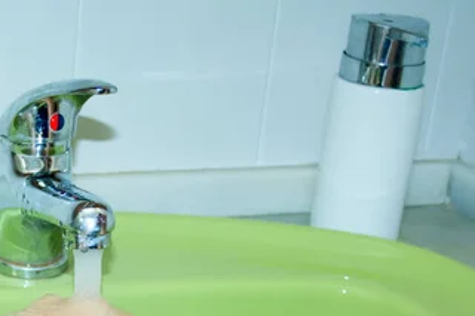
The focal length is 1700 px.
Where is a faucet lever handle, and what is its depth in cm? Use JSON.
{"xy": [48, 116], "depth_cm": 123.5}
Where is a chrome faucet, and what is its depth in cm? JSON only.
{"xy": [45, 184], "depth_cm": 124.2}
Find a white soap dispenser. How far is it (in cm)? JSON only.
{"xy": [371, 125], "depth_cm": 137.3}
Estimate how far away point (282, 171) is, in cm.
150.3
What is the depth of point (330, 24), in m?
1.462
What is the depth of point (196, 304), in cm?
132.0
